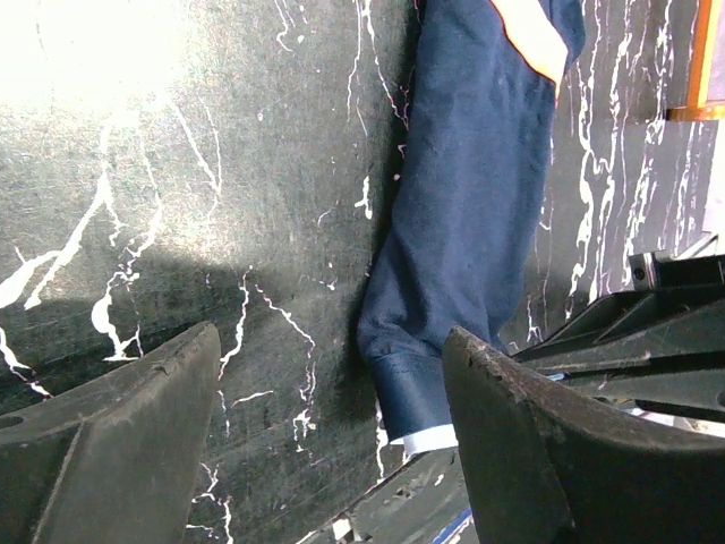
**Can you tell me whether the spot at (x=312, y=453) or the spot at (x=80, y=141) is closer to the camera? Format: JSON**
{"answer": "spot at (x=80, y=141)"}

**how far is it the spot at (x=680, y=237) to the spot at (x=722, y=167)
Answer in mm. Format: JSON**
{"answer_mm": 167}

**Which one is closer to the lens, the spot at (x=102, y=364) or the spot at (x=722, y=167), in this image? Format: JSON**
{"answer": "spot at (x=102, y=364)"}

